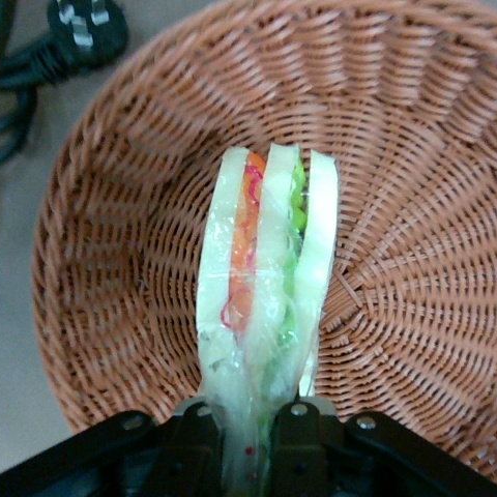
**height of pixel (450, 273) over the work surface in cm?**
About 2.1 cm.

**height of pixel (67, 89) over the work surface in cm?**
About 0.0 cm.

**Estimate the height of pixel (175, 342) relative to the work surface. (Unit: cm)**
About 1.5 cm.

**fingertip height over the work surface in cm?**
About 8.4 cm.

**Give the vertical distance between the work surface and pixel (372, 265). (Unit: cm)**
About 2.0 cm.

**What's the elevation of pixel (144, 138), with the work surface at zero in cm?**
About 3.7 cm.

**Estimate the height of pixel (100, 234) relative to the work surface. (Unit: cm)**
About 3.5 cm.

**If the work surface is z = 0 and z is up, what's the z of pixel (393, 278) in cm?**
About 2.0 cm.

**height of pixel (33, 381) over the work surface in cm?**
About 0.0 cm.

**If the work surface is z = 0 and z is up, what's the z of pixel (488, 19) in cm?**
About 5.7 cm.

